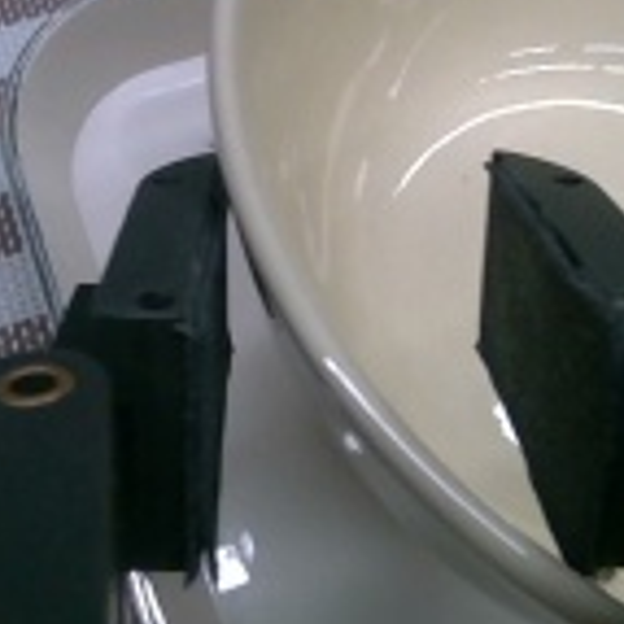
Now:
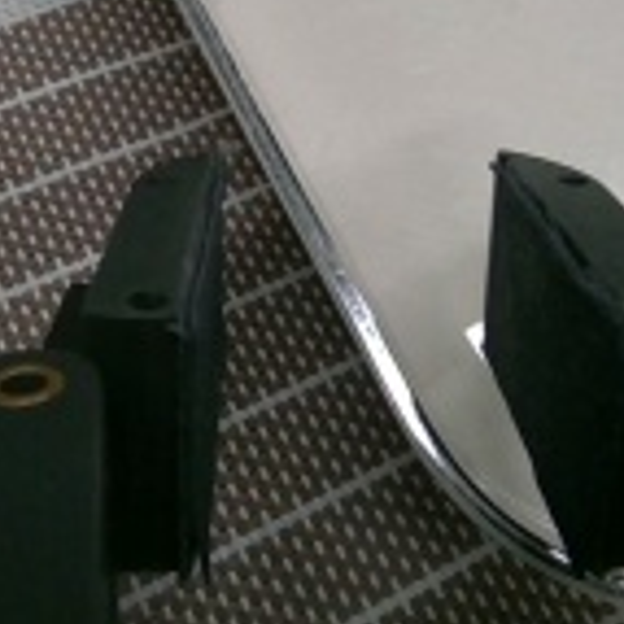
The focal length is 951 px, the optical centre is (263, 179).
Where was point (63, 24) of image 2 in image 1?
out of view
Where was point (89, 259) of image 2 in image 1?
out of view
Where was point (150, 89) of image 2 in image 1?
hidden
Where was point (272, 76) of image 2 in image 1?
hidden
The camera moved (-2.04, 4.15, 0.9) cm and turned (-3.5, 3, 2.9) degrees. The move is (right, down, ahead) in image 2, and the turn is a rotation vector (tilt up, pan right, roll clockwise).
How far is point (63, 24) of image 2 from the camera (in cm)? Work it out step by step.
Match in image 1: out of view, so can't triangulate
Estimated depth ≈ 13.4 cm
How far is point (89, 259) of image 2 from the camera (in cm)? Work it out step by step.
Match in image 1: out of view, so can't triangulate
Estimated depth ≈ 11.8 cm
